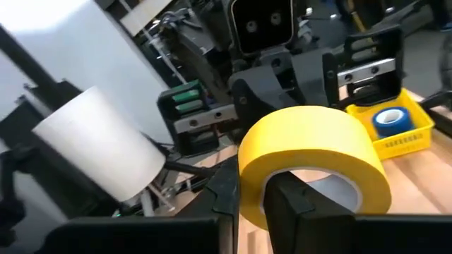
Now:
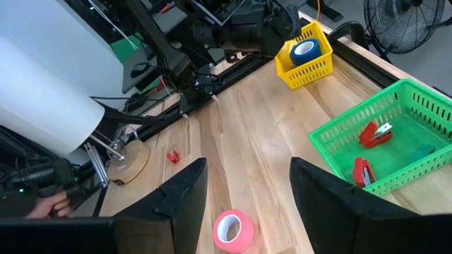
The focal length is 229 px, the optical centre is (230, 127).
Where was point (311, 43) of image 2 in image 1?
[398, 112]
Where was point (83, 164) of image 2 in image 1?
[133, 206]
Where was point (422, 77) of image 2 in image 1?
out of view
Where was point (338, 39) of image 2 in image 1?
[432, 108]
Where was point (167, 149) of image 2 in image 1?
hidden
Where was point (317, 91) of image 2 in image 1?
[410, 168]
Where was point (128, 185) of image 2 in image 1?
hidden
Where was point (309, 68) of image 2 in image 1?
[400, 141]
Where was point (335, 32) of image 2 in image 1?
[428, 101]
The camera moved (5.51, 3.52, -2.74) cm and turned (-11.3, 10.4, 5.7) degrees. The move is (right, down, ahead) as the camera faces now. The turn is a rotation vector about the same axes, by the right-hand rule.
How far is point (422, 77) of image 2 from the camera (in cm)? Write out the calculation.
In image 1: out of view, so can't triangulate
Depth by eye ≈ 131.1 cm
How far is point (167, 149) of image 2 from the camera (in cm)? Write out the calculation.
In image 1: hidden, so can't triangulate
Depth by eye ≈ 64.3 cm
